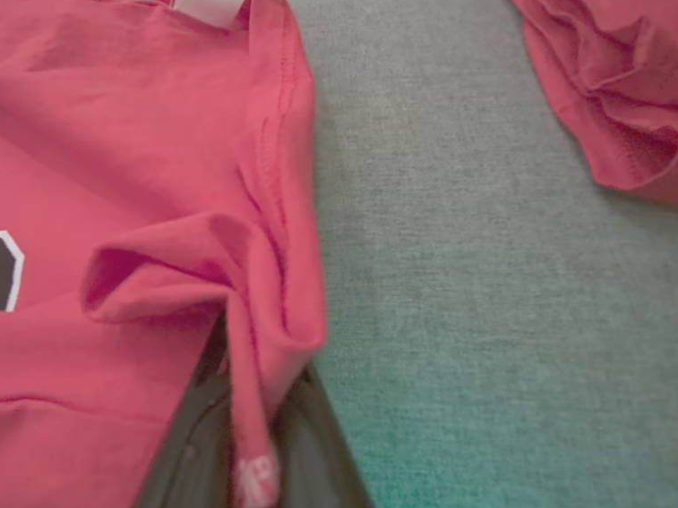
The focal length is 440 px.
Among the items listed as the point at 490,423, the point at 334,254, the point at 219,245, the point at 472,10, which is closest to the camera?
the point at 219,245

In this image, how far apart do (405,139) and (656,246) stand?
0.083 m

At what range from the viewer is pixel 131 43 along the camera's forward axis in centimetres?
17.4

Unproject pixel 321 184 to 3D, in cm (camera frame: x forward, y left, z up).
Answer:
(15.8, 0.6, 2.4)

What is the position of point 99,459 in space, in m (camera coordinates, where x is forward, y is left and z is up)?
(0.094, 0.056, -0.049)

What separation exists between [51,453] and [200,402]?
56 millimetres

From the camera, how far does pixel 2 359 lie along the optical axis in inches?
4.08

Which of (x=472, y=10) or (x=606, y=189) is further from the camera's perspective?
(x=472, y=10)

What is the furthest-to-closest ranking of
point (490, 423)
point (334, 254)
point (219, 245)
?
1. point (334, 254)
2. point (490, 423)
3. point (219, 245)

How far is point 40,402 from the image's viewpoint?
9.8 cm

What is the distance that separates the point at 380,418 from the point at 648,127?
0.121m

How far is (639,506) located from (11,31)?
0.259 metres

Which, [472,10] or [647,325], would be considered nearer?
[647,325]

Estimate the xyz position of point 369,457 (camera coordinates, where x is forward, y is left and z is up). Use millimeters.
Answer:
(113, -8, -52)

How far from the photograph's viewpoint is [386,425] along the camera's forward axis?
0.117 metres

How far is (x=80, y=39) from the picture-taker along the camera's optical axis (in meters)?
0.167

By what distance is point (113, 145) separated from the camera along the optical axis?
13.8 cm

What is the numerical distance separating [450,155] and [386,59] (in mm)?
58

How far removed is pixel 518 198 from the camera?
0.157 m

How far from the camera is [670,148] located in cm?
15.4

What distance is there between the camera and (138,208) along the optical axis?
0.137 m

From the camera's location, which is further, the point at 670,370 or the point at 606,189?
the point at 606,189

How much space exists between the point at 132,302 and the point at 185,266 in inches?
0.60
